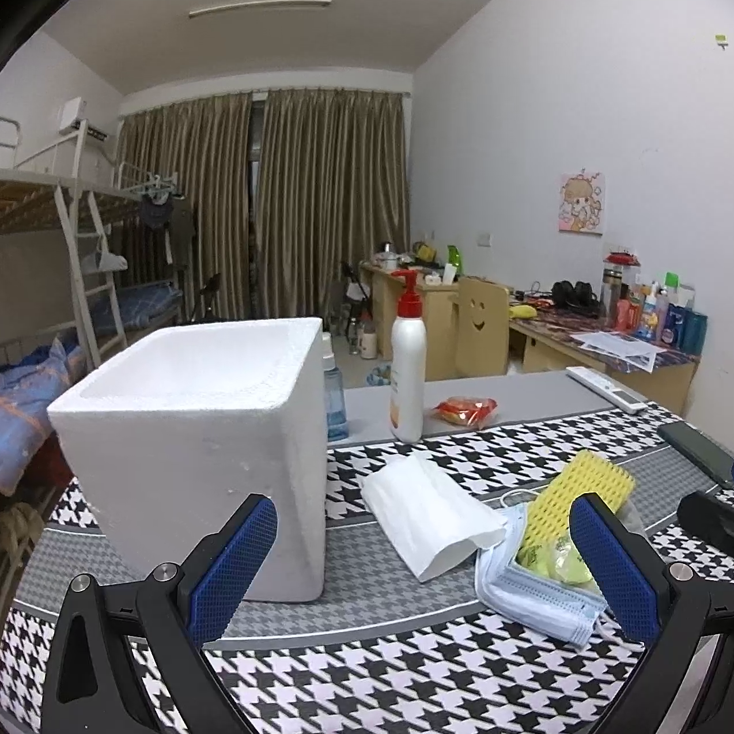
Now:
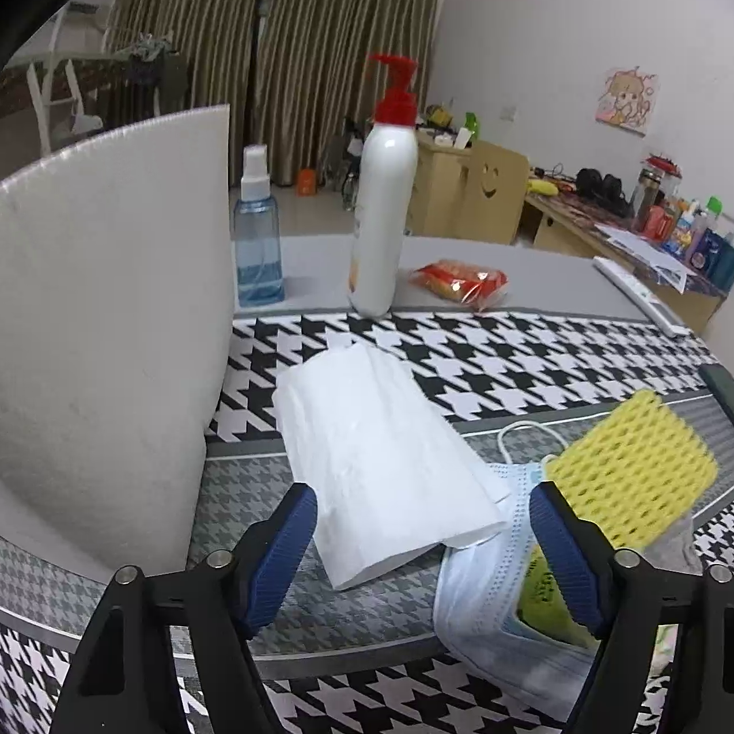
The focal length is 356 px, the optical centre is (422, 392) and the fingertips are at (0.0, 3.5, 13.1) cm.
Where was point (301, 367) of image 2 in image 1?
[380, 471]
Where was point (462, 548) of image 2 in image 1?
[487, 549]
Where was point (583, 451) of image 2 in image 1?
[548, 493]
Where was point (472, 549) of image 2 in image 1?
[492, 549]
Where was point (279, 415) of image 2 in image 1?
[368, 501]
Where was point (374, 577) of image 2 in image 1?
[438, 574]
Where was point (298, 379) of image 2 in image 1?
[378, 479]
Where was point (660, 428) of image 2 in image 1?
[592, 469]
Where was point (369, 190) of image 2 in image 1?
[401, 362]
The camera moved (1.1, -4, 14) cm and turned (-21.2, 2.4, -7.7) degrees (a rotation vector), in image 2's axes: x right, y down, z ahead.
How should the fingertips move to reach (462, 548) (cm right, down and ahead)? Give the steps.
Same point in image 1: (487, 549)
Lens distortion: too large to triangulate
Estimated depth: about 14.0 cm
Right of the camera: about 1.7 cm
Down from the camera: about 6.6 cm
From the fingertips = (right, down, depth) - fingertips = (1.7, 6.6, 14.0) - (0.0, 3.5, 13.1) = (1.7, 3.1, 0.9) cm
Between the fingers? no
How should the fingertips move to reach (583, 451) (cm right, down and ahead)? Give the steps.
Same point in image 1: (548, 493)
Lens distortion: too large to triangulate
Estimated depth: about 16.2 cm
Right of the camera: about 8.0 cm
Down from the camera: about 3.0 cm
From the fingertips = (right, down, depth) - fingertips = (8.0, 3.0, 16.2) - (0.0, 3.5, 13.1) = (8.0, -0.5, 3.1) cm
Between the fingers? no
